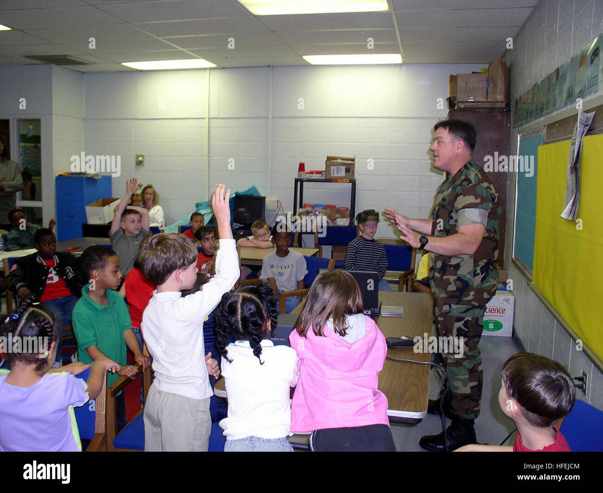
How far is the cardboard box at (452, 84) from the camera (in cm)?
602.0
